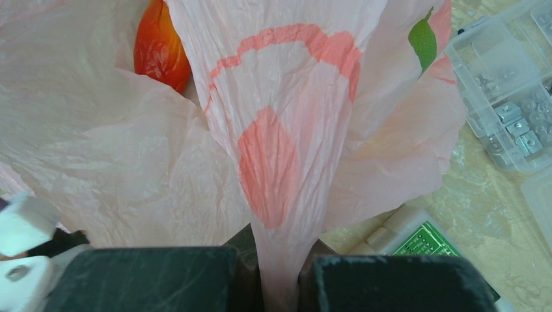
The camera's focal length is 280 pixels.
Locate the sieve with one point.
I can't spot any sieve.

